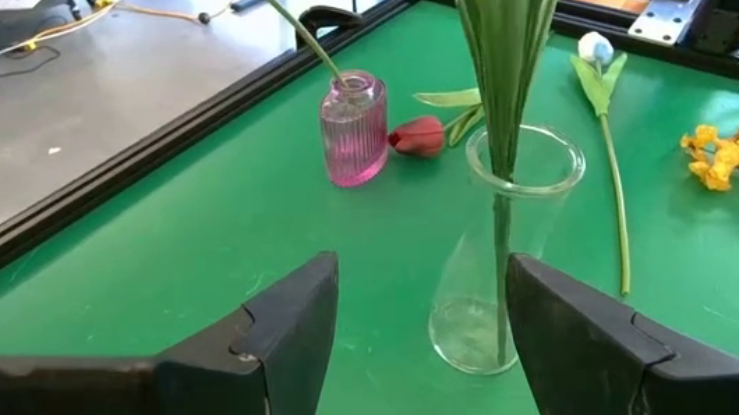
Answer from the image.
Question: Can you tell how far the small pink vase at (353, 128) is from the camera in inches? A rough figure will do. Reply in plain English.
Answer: It's about 13 inches away.

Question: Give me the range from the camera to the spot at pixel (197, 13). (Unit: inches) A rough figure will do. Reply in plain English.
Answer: I'd estimate 112 inches.

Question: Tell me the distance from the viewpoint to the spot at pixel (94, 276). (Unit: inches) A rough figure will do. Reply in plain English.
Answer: 13 inches from the camera.

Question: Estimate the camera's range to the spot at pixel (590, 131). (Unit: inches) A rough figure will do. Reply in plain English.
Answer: 16 inches.

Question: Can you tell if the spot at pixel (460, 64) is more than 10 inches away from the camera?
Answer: yep

